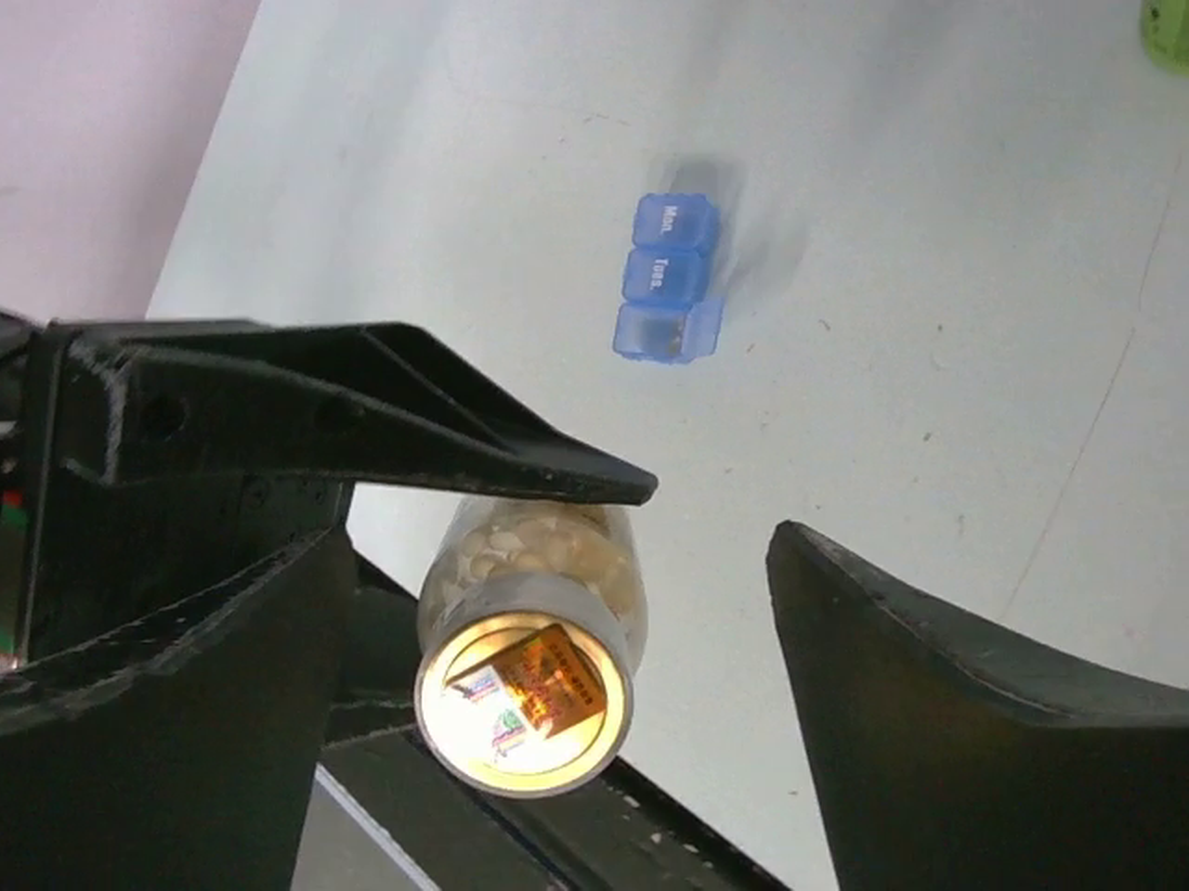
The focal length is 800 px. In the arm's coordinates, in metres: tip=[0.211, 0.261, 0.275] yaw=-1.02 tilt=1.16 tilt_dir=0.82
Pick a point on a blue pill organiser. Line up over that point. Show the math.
Blue pill organiser: at (667, 279)
Where the gripper would land: (597, 545)
Gap right in the picture ≈ -0.076 m (as if seen from straight overhead; perspective puts the point's pixel right of the landing spot)
Gap up in the picture ≈ 0.153 m
Picture right, in the arm's axes = (cos(yaw), sin(yaw)) = (cos(-1.02), sin(-1.02)) = (0.523, -0.852)
Picture up, in the arm's axes = (-sin(yaw), cos(yaw)) = (0.852, 0.523)
Move = gap right × picture right + gap up × picture up = -0.076 × (0.523, -0.852) + 0.153 × (0.852, 0.523) = (0.091, 0.145) m
Goal = tip + move = (0.211, 0.261) + (0.091, 0.145) = (0.302, 0.406) m
Distance to move = √(0.091² + 0.145²) = 0.171 m
Lined up to begin with (within 0.02 m)? 0.171 ≥ 0.02, so no
